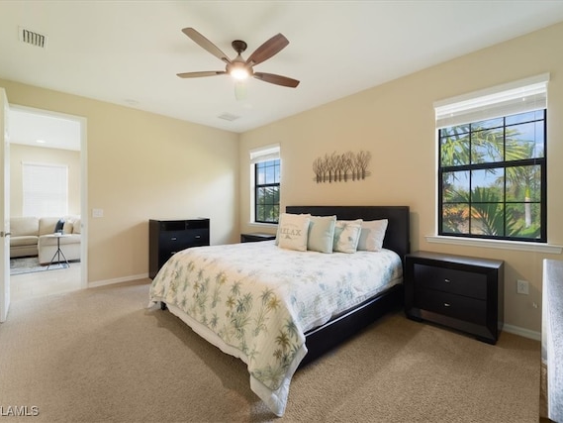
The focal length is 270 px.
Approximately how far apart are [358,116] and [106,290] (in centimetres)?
420

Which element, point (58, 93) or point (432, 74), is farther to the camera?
point (58, 93)

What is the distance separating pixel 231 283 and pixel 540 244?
8.79ft

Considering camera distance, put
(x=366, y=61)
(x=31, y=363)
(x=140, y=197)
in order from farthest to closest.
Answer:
(x=140, y=197), (x=366, y=61), (x=31, y=363)

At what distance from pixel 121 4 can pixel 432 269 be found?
11.5 ft

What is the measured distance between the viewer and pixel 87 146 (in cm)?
391

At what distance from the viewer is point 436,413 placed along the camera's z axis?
5.03 ft

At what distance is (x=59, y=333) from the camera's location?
2547mm

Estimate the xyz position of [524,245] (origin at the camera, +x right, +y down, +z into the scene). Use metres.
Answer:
(2.19, 0.30, 2.38)

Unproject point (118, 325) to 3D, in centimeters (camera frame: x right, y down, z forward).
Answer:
(-161, 112, 270)

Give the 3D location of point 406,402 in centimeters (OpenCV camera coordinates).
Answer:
(76, 116, 162)

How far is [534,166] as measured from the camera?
243 cm

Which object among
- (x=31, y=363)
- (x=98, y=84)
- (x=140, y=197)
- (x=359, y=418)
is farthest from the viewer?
(x=140, y=197)

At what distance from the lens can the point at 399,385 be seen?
177cm

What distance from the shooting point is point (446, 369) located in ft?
6.35

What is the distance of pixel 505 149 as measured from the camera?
2.60m

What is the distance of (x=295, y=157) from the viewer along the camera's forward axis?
179 inches

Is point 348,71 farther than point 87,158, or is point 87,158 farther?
point 87,158

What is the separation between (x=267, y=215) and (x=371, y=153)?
247 cm

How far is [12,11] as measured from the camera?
2196 mm

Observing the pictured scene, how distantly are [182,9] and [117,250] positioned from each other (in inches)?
136

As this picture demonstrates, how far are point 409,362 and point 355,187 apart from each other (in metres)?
2.24

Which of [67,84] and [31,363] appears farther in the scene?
[67,84]
